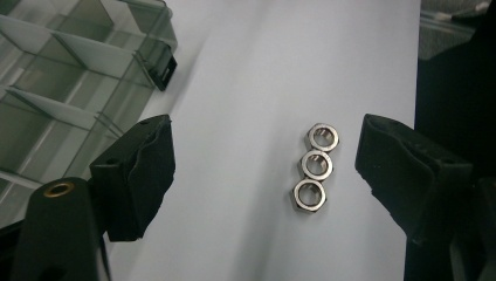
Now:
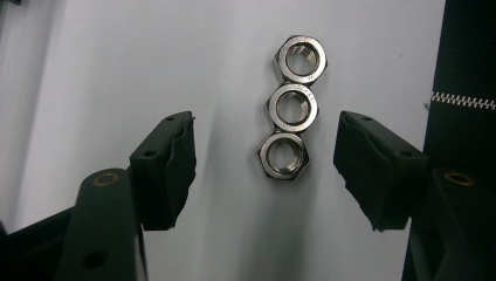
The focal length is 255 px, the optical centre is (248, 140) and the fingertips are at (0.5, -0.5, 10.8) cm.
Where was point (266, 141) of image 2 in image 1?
[298, 183]
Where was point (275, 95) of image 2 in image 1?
[305, 156]
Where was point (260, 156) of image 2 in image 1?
[294, 193]
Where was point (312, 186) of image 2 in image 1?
[329, 221]
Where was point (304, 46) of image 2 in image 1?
[325, 130]
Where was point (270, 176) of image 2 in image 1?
[300, 206]
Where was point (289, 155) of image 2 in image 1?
[313, 195]
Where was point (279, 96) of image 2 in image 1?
[308, 157]
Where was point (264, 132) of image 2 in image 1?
[297, 180]
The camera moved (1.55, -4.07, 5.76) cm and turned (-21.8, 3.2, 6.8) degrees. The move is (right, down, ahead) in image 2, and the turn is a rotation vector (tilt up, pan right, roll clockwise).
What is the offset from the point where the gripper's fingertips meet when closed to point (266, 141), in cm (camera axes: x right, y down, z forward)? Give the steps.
In image 1: (298, 183)
Lens distortion: small
Without the rotation = (298, 183) rotated by (21.8, -3.2, -6.8) degrees = (283, 80)
Parallax in y = 80 - 141 = -61 px
Pixels from centre = 80 - 140 = -60 px
Depth = (focal length * move down - pixels from centre * move ahead) / parallax = (255 * (-4.07) - (-60) * 5.76) / (-61) = (-1037.85 - (-345.6)) / (-61) = -692.25 / (-61) = 11.3 cm
Right of the camera = (x - centre x) * depth / focal length = (266 - 248) * 11.3 / 255 = 0.8 cm
Down from the camera = (y - centre y) * depth / focal length = (141 - 140) * 11.3 / 255 = 0.0 cm
Offset = (right, down, depth) - fingertips = (0.8, 0.0, 11.3) - (0.5, -0.5, 10.8) = (0.3, 0.5, 0.5) cm
Between the fingers? yes
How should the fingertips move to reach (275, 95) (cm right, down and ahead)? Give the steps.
In image 1: (305, 156)
Lens distortion: small
Without the rotation = (305, 156) rotated by (21.8, -3.2, -6.8) degrees = (288, 50)
Parallax in y = 50 - 95 = -45 px
Pixels from centre = 50 - 140 = -90 px
Depth = (focal length * move down - pixels from centre * move ahead) / parallax = (255 * (-4.07) - (-90) * 5.76) / (-45) = (-1037.85 - (-518.4)) / (-45) = -519.45 / (-45) = 11.5 cm
Right of the camera = (x - centre x) * depth / focal length = (275 - 248) * 11.5 / 255 = 1.2 cm
Down from the camera = (y - centre y) * depth / focal length = (95 - 140) * 11.5 / 255 = -2.0 cm
Offset = (right, down, depth) - fingertips = (1.2, -2.0, 11.5) - (0.5, -0.5, 10.8) = (0.7, -1.5, 0.7) cm
Between the fingers? maybe
